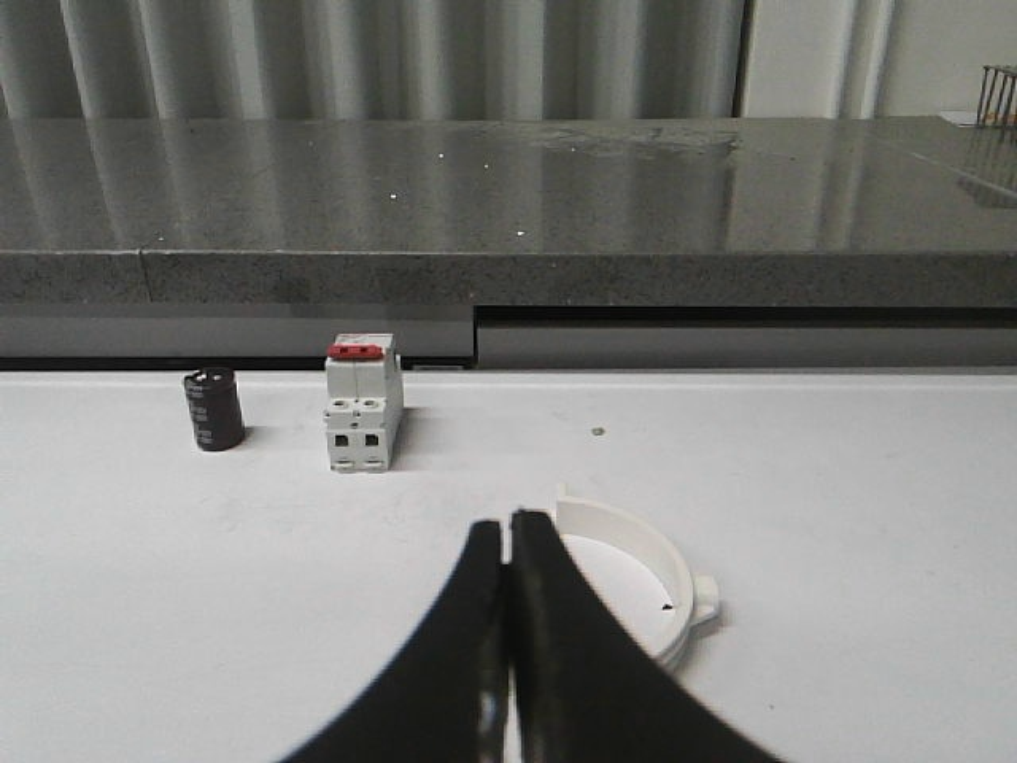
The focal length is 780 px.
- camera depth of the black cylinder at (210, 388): 47.6 cm
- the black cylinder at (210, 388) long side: 5.1 cm
